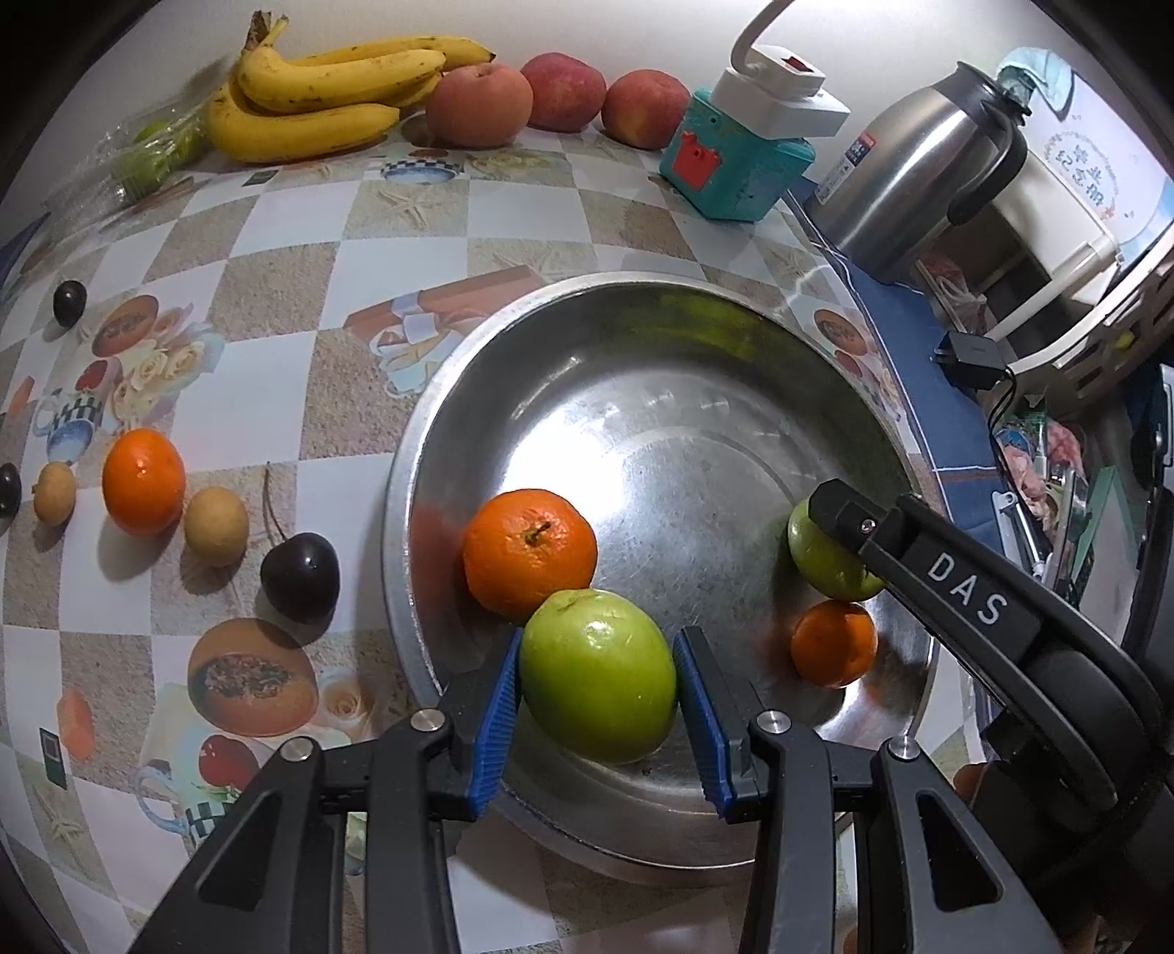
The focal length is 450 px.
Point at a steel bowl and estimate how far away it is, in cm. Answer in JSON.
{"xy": [658, 402], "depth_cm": 18.9}
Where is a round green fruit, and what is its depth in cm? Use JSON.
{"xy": [596, 674], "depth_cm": 9.1}
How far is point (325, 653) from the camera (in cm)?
12.1
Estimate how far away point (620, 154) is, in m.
0.268
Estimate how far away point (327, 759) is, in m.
0.064
